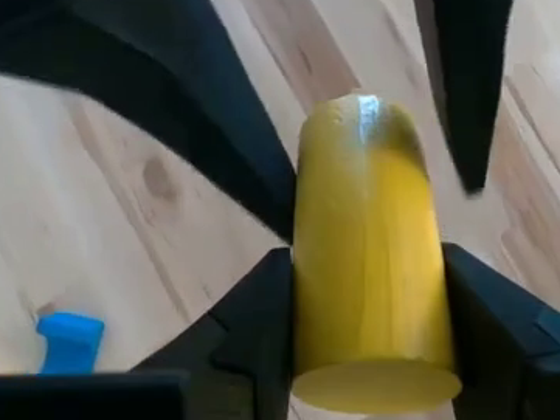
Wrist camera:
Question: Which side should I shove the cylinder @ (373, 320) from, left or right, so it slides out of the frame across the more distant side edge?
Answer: Right.

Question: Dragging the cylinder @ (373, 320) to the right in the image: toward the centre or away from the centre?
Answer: Away from the centre.

